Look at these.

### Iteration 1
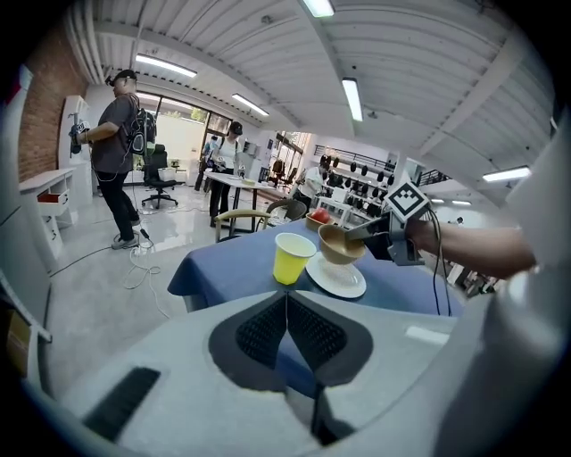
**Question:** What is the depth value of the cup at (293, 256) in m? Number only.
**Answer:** 0.21


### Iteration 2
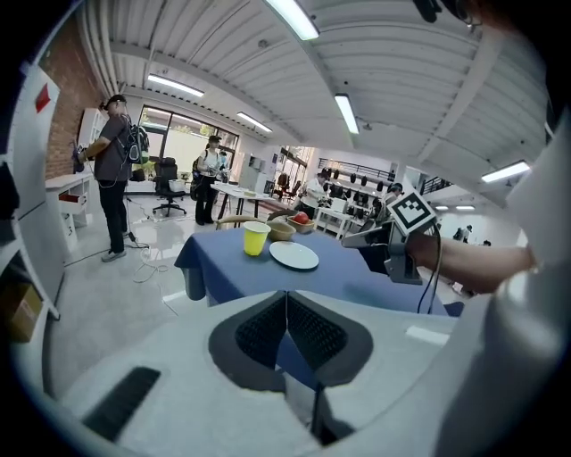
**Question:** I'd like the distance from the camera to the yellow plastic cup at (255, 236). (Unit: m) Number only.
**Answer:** 0.33

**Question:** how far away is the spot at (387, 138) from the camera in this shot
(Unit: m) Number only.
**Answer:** 2.55

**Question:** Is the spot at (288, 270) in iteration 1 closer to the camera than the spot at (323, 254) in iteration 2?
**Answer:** Yes.

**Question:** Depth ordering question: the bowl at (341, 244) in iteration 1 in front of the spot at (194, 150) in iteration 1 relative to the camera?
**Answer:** Yes.

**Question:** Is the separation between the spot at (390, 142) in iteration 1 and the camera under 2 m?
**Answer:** No.

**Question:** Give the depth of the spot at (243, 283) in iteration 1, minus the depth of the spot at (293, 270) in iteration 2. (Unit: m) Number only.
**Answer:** -0.13

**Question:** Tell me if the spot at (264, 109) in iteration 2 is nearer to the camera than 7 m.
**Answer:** Yes.

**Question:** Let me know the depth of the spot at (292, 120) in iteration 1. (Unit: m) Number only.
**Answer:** 3.64

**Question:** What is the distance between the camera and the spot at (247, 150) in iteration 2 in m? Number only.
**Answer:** 4.84

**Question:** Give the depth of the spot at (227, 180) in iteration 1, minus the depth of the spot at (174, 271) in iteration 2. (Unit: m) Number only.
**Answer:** 0.34

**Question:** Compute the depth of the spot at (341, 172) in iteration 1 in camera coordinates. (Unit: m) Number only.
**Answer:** 3.34

